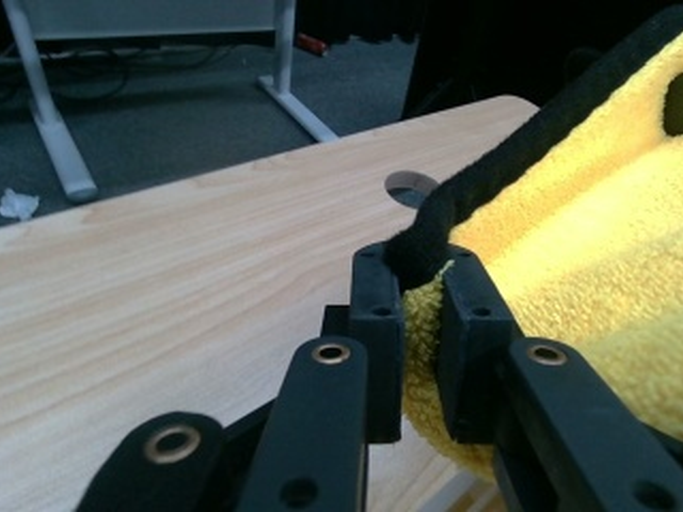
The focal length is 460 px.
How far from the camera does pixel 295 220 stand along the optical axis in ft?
1.052

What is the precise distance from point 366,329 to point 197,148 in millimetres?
1443

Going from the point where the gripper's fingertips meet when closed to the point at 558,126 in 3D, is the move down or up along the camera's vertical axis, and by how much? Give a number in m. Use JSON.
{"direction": "up", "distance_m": 0.042}

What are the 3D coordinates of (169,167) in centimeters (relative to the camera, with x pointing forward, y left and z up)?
(133.2, 48.3, 25.0)

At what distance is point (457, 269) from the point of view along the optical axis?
0.091 metres

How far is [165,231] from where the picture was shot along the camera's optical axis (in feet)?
0.965

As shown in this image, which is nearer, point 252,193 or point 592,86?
point 592,86

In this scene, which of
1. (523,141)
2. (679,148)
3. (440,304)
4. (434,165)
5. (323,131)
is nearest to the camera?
(440,304)

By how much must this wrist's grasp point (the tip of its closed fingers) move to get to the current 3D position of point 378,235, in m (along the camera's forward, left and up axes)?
(0.209, -0.011, 0.022)

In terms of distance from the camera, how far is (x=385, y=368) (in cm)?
7.7

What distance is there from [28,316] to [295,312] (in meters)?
0.133

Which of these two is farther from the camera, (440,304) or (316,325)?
(316,325)

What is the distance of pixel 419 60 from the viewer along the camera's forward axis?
1.346 m

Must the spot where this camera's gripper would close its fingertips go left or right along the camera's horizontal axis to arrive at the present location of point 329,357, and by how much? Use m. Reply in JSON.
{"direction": "left", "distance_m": 0.017}

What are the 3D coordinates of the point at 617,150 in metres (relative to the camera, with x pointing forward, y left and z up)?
(0.136, -0.084, 0.032)

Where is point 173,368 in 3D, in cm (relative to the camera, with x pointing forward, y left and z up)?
(23.1, 8.2, -5.5)

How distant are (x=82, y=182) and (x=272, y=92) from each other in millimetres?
750

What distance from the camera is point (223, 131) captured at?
1500 millimetres

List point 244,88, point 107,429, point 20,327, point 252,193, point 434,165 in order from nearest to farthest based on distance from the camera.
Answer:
point 107,429
point 20,327
point 252,193
point 434,165
point 244,88

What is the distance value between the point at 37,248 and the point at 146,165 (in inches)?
44.91

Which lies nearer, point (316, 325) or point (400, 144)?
point (316, 325)

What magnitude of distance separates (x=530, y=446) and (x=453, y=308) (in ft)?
0.080

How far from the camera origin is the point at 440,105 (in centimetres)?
139.9

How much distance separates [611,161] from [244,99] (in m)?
1.671

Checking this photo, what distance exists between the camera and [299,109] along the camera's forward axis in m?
1.606

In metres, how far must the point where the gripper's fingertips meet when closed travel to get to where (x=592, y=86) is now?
0.078

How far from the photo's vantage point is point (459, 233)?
0.108 metres
